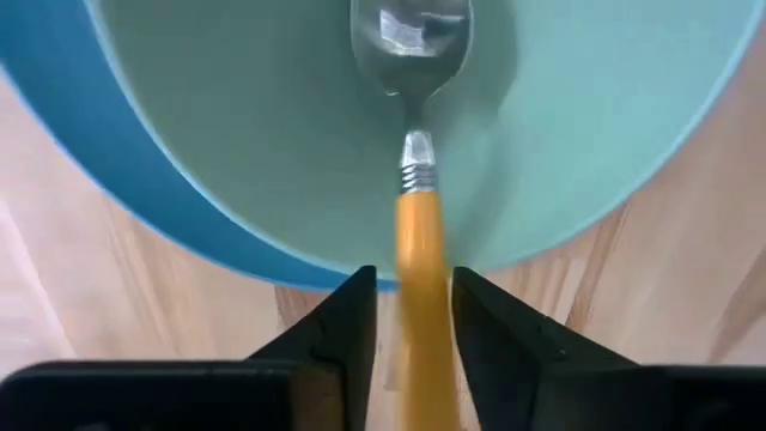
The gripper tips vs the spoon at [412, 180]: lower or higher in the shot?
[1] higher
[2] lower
[2]
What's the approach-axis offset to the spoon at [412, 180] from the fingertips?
16 mm
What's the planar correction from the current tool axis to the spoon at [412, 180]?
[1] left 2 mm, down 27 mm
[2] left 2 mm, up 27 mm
[2]
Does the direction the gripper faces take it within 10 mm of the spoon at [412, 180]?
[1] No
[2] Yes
[1]
